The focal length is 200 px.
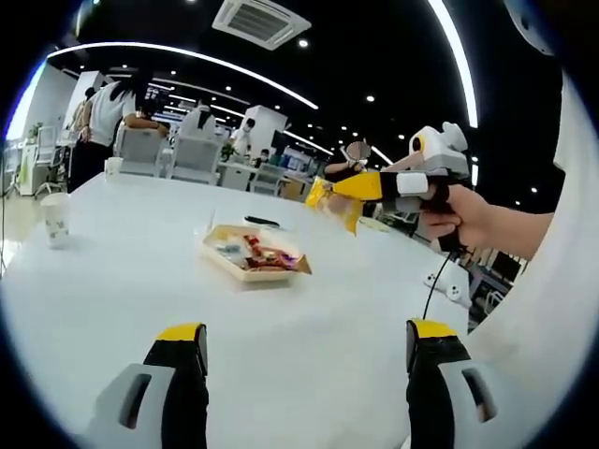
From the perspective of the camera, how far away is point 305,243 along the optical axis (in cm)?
61.2

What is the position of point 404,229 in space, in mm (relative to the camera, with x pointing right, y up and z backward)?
(1176, 31, -2088)

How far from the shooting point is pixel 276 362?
0.193 meters

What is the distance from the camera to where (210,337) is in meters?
0.191

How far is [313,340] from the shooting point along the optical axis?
24.8cm

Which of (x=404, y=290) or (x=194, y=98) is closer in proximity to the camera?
(x=404, y=290)

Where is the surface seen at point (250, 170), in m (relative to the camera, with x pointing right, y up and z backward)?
(-0.779, 0.909, -2.762)

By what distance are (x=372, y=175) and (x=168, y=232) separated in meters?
0.414

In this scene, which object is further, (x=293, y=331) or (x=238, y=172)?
(x=238, y=172)

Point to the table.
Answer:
(112, 271)

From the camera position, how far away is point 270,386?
15.9cm

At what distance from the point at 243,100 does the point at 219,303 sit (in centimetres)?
590.7

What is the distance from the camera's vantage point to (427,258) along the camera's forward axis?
1104 millimetres

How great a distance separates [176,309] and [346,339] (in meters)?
0.247

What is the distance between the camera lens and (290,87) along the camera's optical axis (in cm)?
330.6

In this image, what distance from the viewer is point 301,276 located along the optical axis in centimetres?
41.2

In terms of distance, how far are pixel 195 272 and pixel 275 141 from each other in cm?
388.1

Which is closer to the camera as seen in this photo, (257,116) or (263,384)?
(263,384)

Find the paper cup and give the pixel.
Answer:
[56,220]
